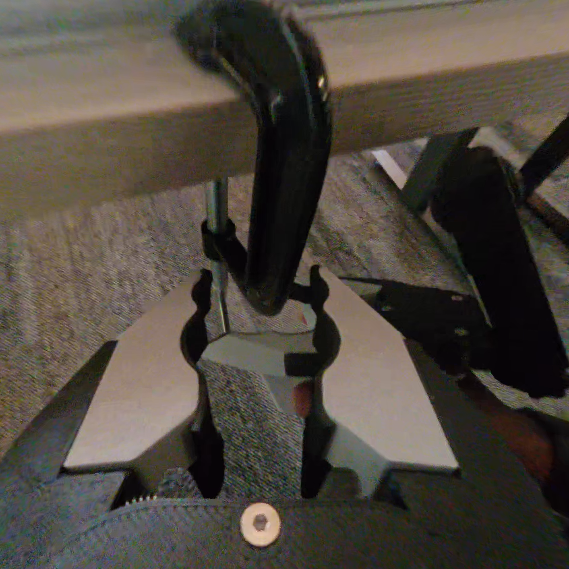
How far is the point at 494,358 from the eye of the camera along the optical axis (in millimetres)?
169

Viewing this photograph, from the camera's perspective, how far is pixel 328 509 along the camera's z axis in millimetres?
50

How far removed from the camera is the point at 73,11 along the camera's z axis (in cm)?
11.1

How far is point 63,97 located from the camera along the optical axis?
0.327ft

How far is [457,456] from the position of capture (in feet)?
0.211

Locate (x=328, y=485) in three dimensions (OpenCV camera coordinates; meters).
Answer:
(0.008, 0.037, 0.057)

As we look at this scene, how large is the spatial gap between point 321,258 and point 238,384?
45.7 centimetres

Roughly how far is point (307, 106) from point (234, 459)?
717 mm

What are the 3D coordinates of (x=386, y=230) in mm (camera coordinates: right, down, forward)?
(325, -167, 1109)

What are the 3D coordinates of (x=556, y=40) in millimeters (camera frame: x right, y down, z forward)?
(119, -107, 162)

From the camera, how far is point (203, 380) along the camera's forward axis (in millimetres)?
81

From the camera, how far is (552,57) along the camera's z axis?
155 millimetres

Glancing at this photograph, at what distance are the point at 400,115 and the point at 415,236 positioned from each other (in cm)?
103.8

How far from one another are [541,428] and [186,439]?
0.610 ft

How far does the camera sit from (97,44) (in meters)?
0.120

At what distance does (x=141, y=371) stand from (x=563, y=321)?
4.062 feet

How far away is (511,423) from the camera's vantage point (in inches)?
6.59
